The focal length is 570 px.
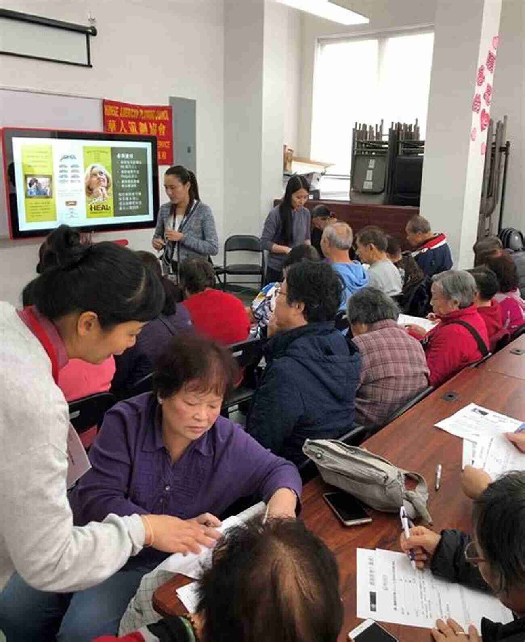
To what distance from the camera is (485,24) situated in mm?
4855

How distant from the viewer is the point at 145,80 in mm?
5328

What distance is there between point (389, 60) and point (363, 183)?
1.95 meters

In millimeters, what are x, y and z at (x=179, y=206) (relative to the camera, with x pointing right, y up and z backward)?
(-616, 847, -4215)

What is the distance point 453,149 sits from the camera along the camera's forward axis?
16.9ft

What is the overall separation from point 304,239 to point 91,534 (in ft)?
14.0

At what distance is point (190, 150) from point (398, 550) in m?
5.25

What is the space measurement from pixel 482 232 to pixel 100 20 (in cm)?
425

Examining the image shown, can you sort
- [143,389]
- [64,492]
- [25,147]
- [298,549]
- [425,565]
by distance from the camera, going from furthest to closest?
[25,147]
[143,389]
[425,565]
[64,492]
[298,549]

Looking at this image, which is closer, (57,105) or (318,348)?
(318,348)

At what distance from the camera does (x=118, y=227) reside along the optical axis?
4965 mm

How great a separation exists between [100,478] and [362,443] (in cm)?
84

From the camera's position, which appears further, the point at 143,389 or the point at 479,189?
the point at 479,189

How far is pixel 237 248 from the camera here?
243 inches

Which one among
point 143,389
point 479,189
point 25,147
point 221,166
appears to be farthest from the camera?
point 221,166

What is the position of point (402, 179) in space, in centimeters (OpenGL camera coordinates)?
(146, 148, -592)

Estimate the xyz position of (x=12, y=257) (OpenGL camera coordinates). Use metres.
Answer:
(-2.02, 0.52, -4.59)

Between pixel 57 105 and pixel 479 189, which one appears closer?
pixel 57 105

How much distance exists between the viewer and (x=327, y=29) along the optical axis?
722cm

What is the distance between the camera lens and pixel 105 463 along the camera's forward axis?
4.38 feet

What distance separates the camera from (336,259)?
3.49 meters

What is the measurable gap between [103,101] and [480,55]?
3.28 m

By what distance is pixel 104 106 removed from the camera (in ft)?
16.2
